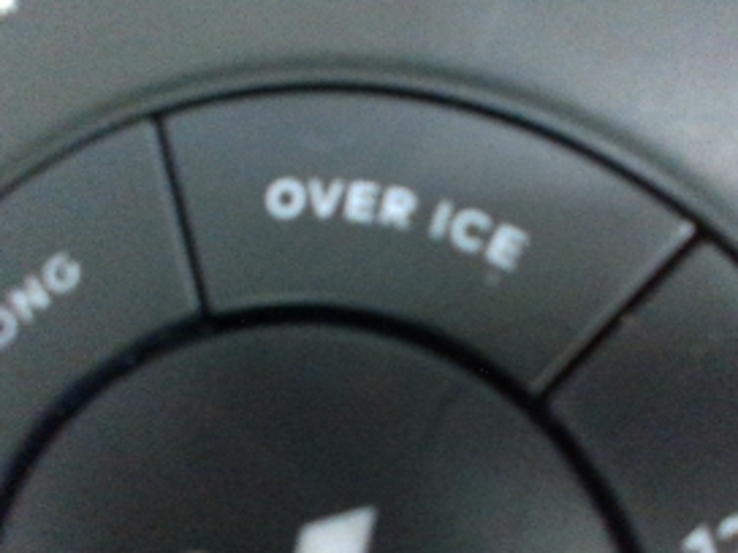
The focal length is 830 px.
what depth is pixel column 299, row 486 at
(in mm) 48 mm
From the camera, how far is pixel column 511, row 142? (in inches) 1.9 in
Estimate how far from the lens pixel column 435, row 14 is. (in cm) 5.1 cm
